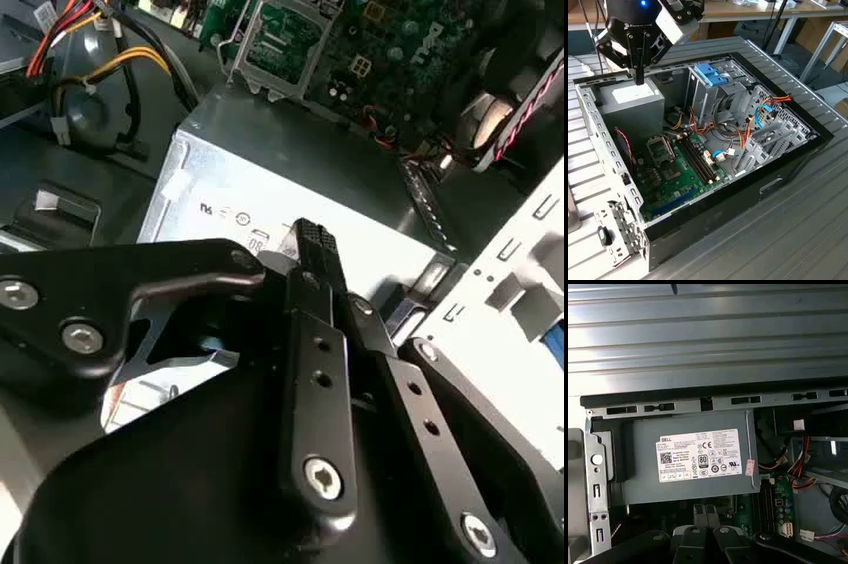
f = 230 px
What is the depth value of the open computer case located at (679,401) in inches? Format: JSON
Answer:
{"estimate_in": 8.1}
Tell me which of the grey box located at (644,471) and the green board located at (779,502) sits nearer to the lens. Format: JSON
Answer:
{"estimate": "grey box"}
What distance is the white sticker located at (701,456) from the camera at in inches? Format: JSON
Answer:
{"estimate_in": 8.5}
